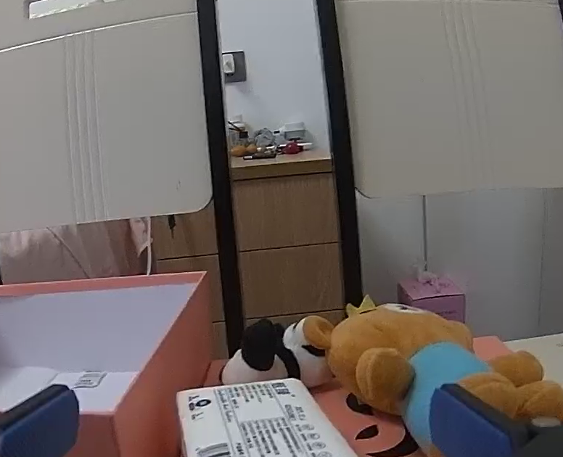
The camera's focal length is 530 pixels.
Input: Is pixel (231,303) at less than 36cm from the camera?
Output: Nope.
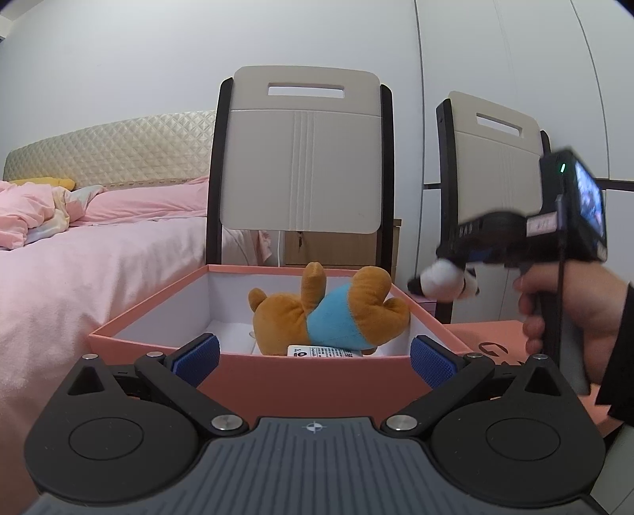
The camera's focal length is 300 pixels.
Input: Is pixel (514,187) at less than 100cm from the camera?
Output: Yep.
